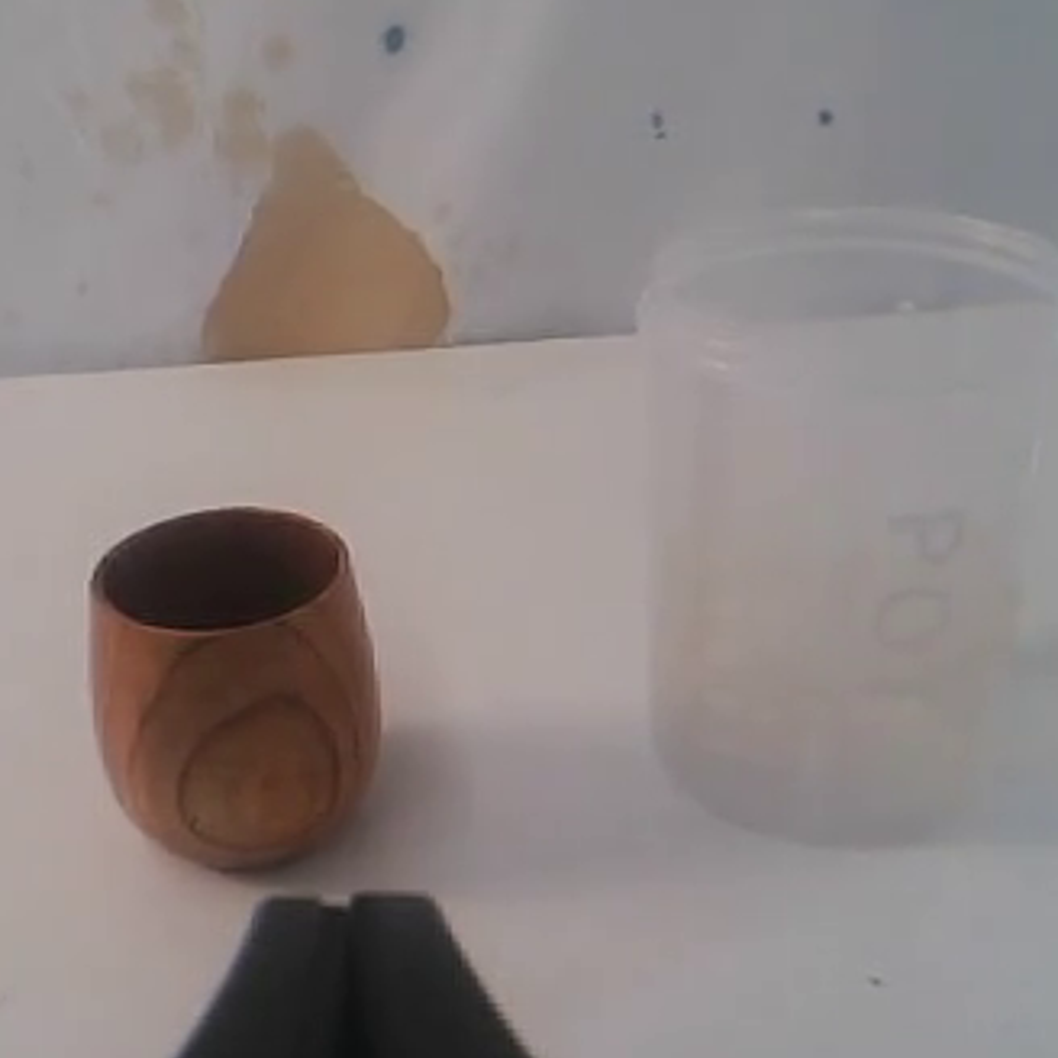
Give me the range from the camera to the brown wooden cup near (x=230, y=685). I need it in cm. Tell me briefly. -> Estimated at 37.3 cm.
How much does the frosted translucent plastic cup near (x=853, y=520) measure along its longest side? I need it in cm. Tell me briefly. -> Approximately 16.3 cm.
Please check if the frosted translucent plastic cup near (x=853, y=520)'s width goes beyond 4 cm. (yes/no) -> yes
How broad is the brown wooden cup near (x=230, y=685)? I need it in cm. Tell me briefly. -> About 6.9 cm, judging by the image.
